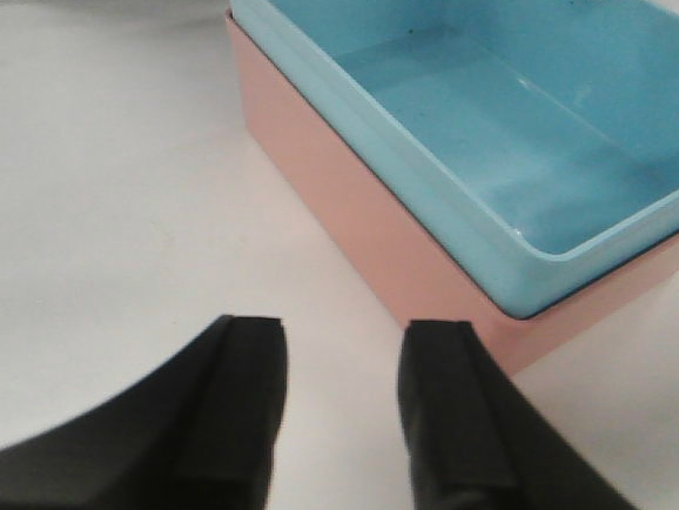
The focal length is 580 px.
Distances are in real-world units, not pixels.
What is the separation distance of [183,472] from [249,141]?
1.224 feet

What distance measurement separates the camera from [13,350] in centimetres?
31.0

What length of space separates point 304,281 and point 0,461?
29.6cm

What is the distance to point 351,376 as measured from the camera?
32.3 cm

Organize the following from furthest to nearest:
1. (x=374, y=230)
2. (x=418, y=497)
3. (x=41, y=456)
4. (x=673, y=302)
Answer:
(x=673, y=302)
(x=374, y=230)
(x=418, y=497)
(x=41, y=456)

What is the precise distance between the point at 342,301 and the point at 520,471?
28.1 cm

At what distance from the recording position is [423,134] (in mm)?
425

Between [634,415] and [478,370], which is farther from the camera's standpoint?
[634,415]

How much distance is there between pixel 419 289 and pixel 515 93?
0.768 feet

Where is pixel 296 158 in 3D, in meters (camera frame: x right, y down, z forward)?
(-0.027, -0.062, 0.365)

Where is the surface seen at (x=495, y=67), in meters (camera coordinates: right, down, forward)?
(0.127, -0.153, 0.469)

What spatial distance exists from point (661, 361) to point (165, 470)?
1.191 feet

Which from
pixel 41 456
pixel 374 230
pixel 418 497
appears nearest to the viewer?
pixel 41 456

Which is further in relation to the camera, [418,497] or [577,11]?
[577,11]

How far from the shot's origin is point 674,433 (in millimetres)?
330

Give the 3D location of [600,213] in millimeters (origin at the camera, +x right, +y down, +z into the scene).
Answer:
(174, -28, 390)

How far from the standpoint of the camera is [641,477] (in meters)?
0.312

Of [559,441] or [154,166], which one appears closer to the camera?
[559,441]

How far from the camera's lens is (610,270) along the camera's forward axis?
274 mm

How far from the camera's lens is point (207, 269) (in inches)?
14.02

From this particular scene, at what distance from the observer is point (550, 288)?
240 mm

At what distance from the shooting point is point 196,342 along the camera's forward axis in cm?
10.0

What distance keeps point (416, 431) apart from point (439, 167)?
0.160m
